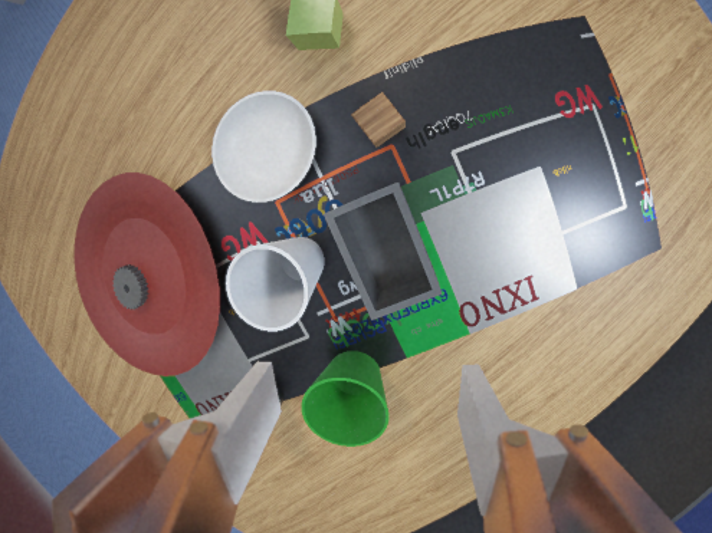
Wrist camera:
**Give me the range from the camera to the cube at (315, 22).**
25.3 cm.

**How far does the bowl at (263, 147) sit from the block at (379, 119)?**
12.1 cm.

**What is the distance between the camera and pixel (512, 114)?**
28.5 cm.

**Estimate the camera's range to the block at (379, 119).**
27.5 cm.

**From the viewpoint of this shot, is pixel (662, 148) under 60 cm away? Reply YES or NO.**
YES.

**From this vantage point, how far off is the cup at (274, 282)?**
32.5 cm.

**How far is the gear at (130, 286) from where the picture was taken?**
37.0 cm.

